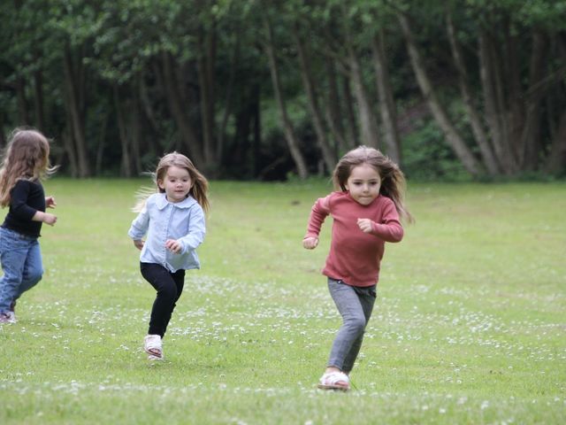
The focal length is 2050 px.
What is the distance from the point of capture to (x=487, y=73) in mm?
74562

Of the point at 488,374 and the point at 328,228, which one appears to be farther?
the point at 328,228

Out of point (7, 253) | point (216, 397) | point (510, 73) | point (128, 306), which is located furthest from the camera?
point (510, 73)

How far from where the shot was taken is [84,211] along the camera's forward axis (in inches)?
2394

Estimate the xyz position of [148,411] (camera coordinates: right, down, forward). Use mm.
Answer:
(-851, 1252, 12961)

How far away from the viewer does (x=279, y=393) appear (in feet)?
47.8

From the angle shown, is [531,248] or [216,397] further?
[531,248]

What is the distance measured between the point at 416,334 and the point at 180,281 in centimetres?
614

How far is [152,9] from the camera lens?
227ft

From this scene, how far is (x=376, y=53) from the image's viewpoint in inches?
2940

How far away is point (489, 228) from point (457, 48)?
23.2 m

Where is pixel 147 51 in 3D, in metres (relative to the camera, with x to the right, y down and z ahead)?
(-4.57, -5.40, 69.19)

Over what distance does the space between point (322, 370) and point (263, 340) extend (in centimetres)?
320

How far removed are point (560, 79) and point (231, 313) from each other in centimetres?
5119

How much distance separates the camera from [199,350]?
21.0 metres

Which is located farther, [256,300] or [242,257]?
[242,257]

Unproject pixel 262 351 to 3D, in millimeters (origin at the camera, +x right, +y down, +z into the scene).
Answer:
(-216, 1438, 21344)

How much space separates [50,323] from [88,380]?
6523 mm

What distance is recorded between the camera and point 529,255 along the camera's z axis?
43656mm

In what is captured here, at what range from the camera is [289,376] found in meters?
18.8

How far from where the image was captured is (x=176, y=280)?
19.5m

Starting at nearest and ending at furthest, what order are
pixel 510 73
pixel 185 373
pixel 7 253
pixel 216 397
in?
pixel 216 397 → pixel 185 373 → pixel 7 253 → pixel 510 73

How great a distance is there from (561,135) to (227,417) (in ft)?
215
